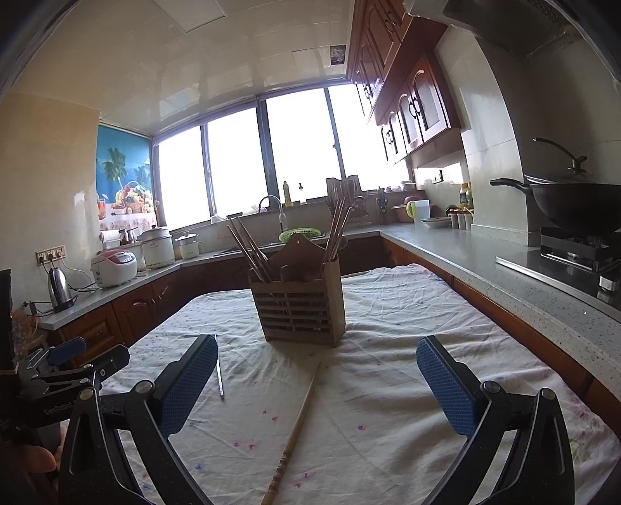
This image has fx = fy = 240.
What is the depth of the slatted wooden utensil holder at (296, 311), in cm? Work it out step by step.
Actual span ≈ 15.7 cm
Edges: (253, 296), (342, 287)
Apparent span = sqrt((342 - 253)^2 + (296 - 287)^2) = 89 px
Depth = focal length * actual span / apparent span = 240 * 15.7 / 89 = 42.3 cm
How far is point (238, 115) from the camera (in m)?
2.16
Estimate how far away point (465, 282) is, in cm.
45.8
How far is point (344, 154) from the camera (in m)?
2.25
